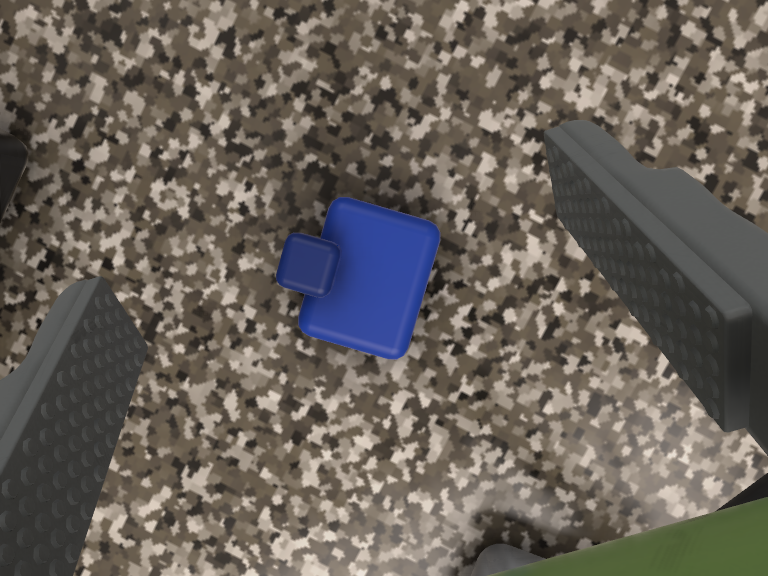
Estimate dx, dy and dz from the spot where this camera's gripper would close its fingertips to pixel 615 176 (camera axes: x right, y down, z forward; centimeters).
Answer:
(5.2, -0.9, -3.5)

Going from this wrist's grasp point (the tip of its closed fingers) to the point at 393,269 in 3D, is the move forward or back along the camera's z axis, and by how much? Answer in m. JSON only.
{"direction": "forward", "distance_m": 0.085}

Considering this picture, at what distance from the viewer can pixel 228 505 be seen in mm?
263

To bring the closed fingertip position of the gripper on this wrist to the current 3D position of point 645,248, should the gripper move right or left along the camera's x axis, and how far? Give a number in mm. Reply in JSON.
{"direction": "right", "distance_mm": 51}

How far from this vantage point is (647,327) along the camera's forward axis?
10.8 cm

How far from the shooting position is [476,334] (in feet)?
0.831

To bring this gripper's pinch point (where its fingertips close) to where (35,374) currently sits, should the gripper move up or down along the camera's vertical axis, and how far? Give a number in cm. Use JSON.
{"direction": "down", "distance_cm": 2.5}

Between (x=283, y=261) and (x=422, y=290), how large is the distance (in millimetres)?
52

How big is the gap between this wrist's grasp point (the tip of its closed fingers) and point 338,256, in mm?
75

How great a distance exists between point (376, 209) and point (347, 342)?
0.050m

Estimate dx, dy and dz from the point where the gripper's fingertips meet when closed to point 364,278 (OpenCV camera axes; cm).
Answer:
(0.4, 0.6, 8.6)

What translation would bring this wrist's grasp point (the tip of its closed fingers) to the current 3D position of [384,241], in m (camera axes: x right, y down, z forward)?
(0.012, -0.007, 0.084)

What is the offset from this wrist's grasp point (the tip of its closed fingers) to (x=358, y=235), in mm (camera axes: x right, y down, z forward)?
(2, -9, 84)

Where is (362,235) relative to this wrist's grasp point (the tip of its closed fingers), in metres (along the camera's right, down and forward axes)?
(0.004, -0.009, 0.084)

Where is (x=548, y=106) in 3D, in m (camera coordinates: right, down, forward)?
(0.063, -0.070, 0.245)

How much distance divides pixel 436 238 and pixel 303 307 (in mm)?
55

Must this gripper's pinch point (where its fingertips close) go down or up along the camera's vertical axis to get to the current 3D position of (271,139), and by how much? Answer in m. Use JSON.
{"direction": "up", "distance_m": 0.048}

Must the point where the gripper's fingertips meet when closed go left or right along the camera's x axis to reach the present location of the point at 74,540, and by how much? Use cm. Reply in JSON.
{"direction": "left", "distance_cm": 4.0}

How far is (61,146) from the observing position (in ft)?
0.832

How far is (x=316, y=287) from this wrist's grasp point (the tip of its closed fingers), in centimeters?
7.5
